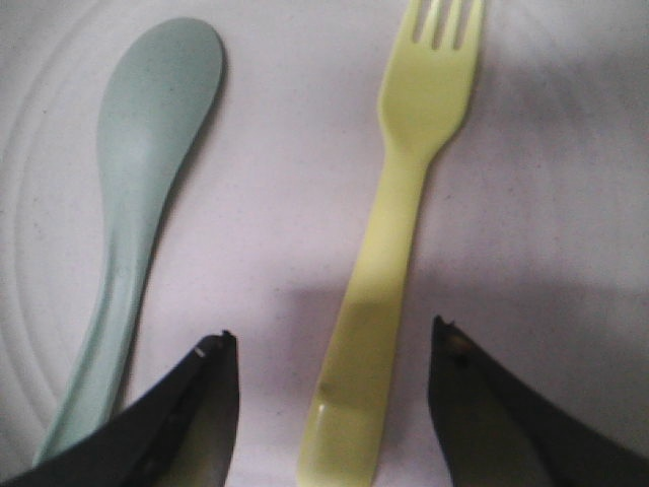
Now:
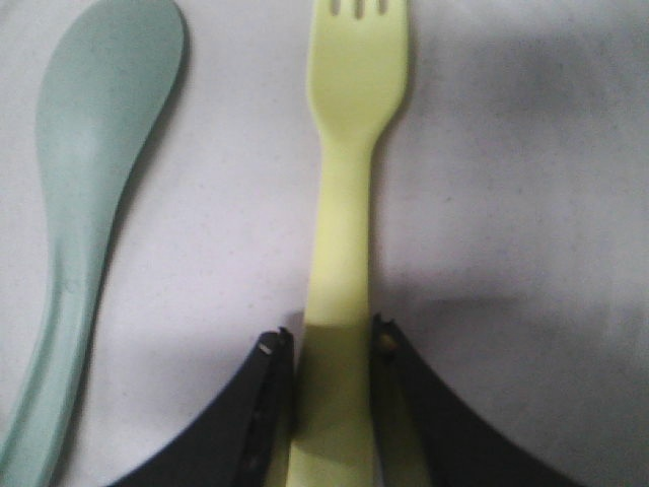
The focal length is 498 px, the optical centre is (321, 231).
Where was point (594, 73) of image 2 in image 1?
[573, 90]
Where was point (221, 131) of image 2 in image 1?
[253, 139]
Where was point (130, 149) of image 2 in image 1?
[177, 154]
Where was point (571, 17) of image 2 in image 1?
[552, 43]
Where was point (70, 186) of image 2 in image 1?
[125, 185]
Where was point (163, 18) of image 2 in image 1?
[206, 45]
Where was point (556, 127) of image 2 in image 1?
[540, 136]
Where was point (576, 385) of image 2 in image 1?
[560, 357]
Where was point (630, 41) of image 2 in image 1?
[603, 63]
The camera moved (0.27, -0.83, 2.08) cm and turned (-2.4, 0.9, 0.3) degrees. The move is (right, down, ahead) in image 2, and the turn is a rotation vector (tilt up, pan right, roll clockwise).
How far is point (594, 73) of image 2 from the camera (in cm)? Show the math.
Match in image 1: (573, 90)
Lens distortion: small
Without the rotation = (573, 90) rotated by (2.4, -0.9, -0.3) degrees = (566, 67)
Parallax in x = 566 − 594 = -28 px
Pixels from centre = 566 − 321 = 245 px
Depth = (focal length × move right − pixels from centre × move ahead) / parallax = (498 × 0.27 − 245 × 2.08) / (-28) = (134.46 − 509.6) / (-28) = -375.14 / (-28) = 13.4 cm
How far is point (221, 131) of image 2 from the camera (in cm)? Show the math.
Match in image 1: (253, 139)
Lens distortion: small
Without the rotation = (253, 139) rotated by (2.4, -0.9, -0.3) degrees = (244, 117)
Parallax in x = 244 − 221 = 23 px
Pixels from centre = 244 − 321 = -77 px
Depth = (focal length × move right − pixels from centre × move ahead) / parallax = (498 × 0.27 − (-77) × 2.08) / 23 = (134.46 − (-160.16)) / 23 = 294.62 / 23 = 12.8 cm
